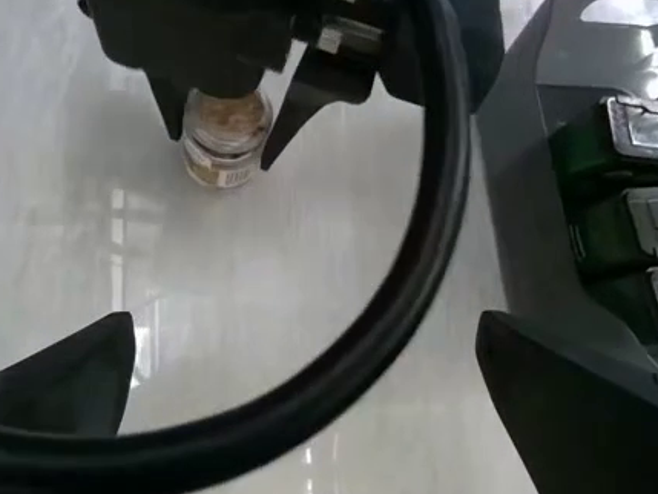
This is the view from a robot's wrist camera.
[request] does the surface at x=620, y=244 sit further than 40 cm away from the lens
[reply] no
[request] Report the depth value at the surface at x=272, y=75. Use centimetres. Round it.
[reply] Maybe 29 cm.
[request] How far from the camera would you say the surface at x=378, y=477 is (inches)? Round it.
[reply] It's 10 in away.
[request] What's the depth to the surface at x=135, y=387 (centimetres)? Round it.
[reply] It's 23 cm away.
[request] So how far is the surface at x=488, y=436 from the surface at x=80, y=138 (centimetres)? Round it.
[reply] It comes to 26 cm.
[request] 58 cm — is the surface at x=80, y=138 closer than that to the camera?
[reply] yes
